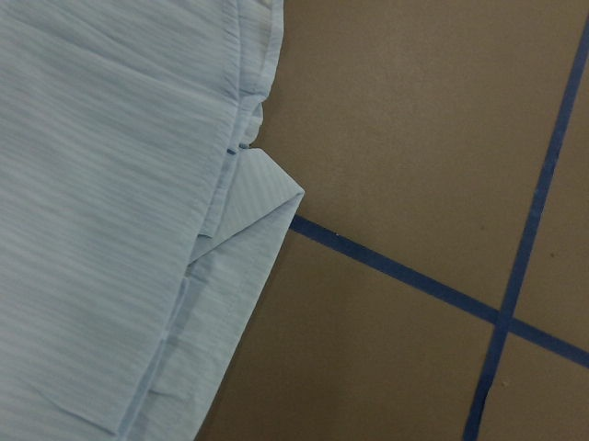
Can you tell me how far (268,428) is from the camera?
23.3cm

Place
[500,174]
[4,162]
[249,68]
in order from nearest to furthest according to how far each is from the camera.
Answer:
1. [4,162]
2. [249,68]
3. [500,174]

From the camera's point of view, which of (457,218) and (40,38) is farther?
(457,218)

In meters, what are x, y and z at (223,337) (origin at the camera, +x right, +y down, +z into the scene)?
(-0.040, 0.066, 0.235)

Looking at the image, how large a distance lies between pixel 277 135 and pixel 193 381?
0.489 ft

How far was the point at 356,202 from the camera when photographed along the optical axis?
26.7 centimetres

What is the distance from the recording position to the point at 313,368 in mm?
244

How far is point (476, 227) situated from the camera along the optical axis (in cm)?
28.3

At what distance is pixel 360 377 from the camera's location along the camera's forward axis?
24.9cm

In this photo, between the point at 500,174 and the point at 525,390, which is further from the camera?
the point at 500,174

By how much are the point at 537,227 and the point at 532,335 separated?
7.3cm

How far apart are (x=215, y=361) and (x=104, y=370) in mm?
56

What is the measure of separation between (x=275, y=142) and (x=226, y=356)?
12.8 centimetres

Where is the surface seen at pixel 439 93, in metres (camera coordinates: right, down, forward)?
(0.099, -0.087, 0.294)

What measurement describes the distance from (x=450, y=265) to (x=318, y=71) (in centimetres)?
15.2

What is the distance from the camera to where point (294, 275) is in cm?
25.0

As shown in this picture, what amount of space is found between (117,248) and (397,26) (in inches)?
9.14

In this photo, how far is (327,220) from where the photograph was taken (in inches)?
10.26

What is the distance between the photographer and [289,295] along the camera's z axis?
0.813ft

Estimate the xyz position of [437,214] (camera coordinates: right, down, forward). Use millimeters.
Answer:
(93, -3, 278)

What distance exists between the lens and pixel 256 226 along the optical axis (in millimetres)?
249

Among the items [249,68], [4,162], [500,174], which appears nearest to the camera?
[4,162]

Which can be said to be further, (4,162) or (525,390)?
(525,390)
